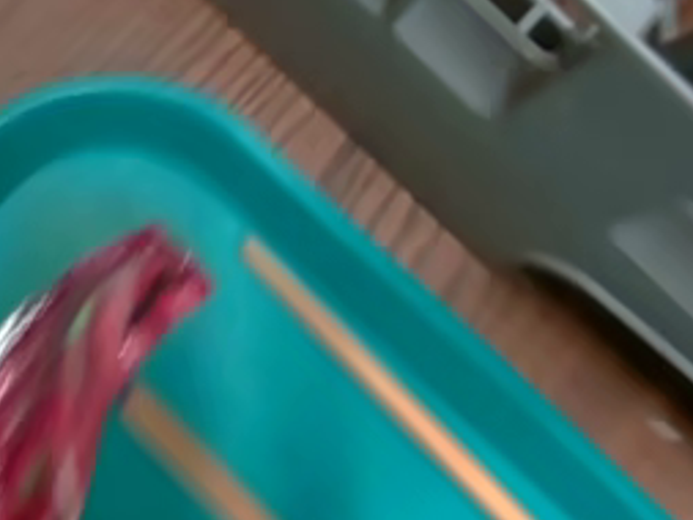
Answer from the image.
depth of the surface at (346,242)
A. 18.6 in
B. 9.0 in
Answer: B
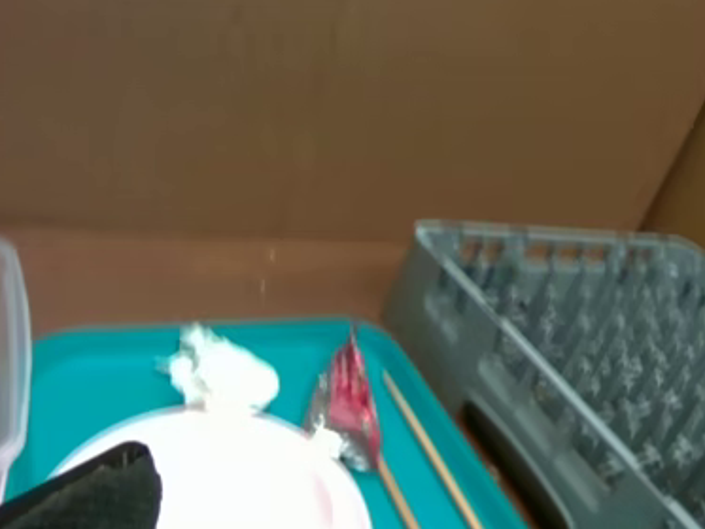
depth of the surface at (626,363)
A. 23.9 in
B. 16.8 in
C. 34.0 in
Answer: A
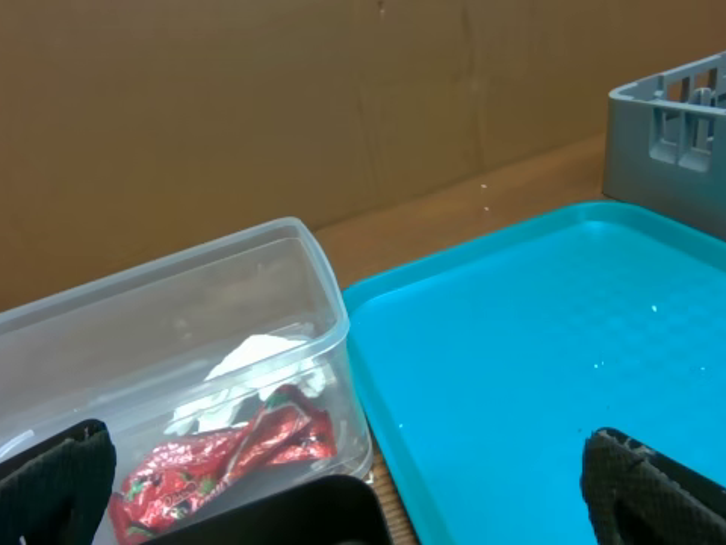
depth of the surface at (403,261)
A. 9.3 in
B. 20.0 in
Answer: B
